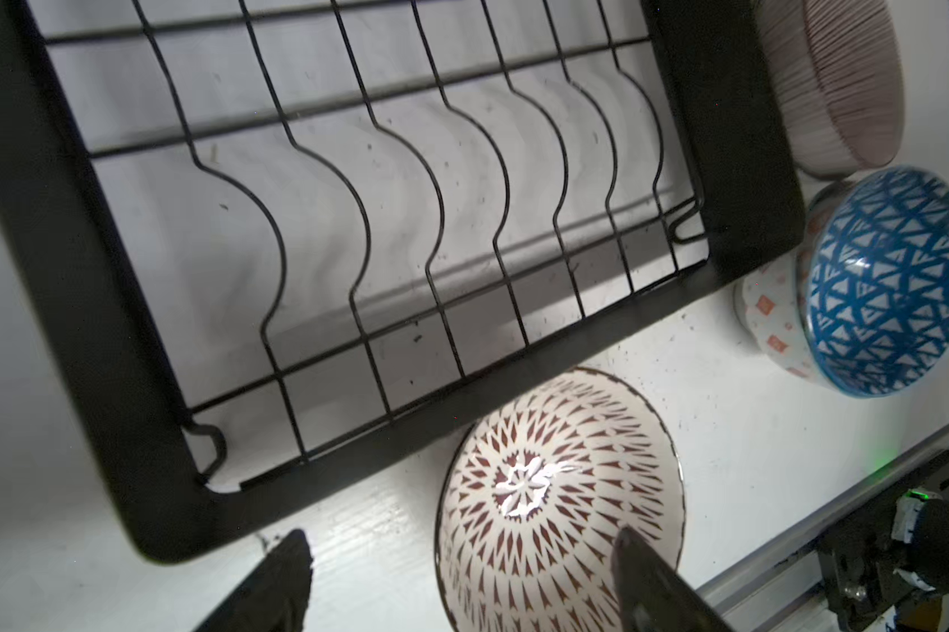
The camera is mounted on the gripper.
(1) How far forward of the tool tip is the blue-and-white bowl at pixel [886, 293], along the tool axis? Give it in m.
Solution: about 0.164 meters
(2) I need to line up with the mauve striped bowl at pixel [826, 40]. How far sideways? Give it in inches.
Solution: 9.0 inches right
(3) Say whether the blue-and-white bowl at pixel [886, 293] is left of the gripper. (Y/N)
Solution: N
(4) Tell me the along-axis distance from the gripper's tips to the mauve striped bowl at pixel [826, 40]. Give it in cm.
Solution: about 21.7 centimeters
